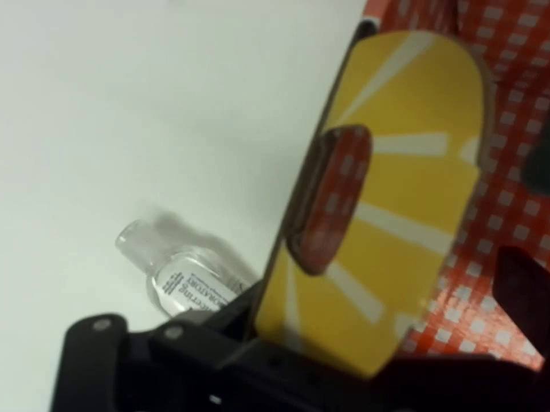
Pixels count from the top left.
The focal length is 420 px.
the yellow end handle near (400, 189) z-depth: 8.1 cm.
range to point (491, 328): 17.5 cm.
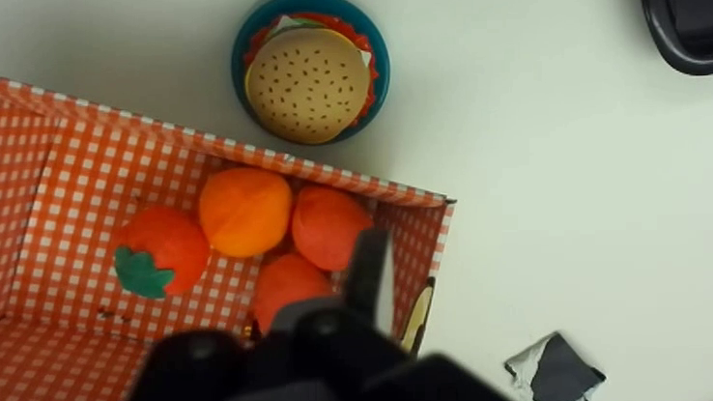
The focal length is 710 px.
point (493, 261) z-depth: 52.6 cm.
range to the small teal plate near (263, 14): 44.3 cm.
